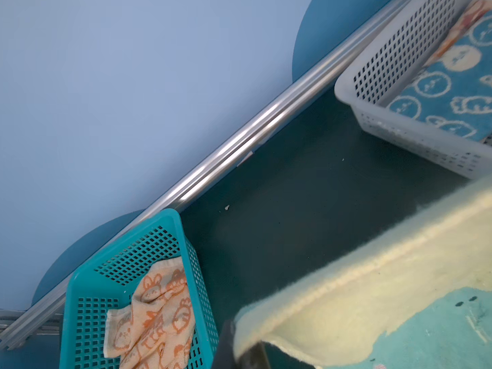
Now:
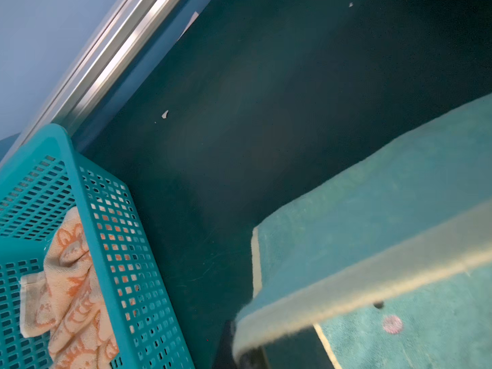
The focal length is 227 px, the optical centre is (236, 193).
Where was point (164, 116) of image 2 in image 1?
[226, 208]
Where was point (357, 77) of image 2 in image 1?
[348, 199]
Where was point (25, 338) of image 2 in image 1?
[104, 357]
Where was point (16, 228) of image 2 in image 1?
[116, 272]
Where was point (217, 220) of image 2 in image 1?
[257, 281]
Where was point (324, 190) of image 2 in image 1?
[329, 266]
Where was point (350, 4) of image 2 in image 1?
[343, 159]
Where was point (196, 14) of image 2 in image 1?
[252, 152]
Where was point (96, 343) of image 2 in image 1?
[157, 368]
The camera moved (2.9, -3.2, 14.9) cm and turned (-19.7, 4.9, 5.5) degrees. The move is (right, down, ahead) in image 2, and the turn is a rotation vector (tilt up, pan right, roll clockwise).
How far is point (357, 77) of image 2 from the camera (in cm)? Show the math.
Match in image 1: (348, 199)
Lens distortion: small, but non-square pixels can throw off triangulation
Depth: about 22.5 cm
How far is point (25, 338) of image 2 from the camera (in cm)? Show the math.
Match in image 1: (104, 357)
Lens distortion: small, but non-square pixels can throw off triangulation
Depth: about 29.4 cm
